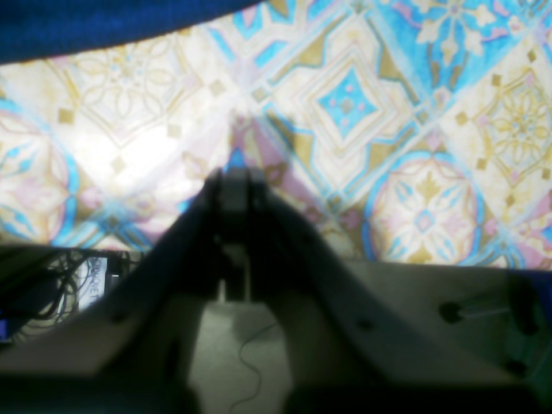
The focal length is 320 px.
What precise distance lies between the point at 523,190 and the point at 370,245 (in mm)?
121

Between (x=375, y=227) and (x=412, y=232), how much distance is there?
0.087 feet

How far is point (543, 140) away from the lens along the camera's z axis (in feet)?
0.771

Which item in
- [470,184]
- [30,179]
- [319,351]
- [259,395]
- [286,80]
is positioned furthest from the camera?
[259,395]

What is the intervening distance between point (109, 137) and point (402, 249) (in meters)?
0.184

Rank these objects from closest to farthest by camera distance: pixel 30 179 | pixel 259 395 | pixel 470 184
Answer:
pixel 30 179
pixel 470 184
pixel 259 395

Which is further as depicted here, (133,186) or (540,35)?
(540,35)

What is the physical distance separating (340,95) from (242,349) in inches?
35.36

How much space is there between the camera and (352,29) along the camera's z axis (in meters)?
0.187

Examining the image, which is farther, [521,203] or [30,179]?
[521,203]

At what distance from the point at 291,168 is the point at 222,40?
78 millimetres

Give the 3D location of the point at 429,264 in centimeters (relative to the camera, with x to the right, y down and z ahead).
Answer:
(9.9, 3.8, 21.7)

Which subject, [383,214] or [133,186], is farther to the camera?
[383,214]

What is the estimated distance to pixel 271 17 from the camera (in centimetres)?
17.3

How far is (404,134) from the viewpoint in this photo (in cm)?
20.3

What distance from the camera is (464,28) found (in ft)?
0.680

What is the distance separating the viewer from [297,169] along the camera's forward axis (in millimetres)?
183

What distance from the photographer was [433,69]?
0.672 ft

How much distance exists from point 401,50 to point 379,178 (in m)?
0.077

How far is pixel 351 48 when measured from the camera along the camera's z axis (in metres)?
0.188

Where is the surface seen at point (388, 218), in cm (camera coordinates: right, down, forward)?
(6.8, 0.7, 20.4)

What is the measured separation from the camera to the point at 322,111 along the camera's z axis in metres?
0.186

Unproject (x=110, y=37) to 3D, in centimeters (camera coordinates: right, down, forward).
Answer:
(-8.2, -8.4, 14.7)
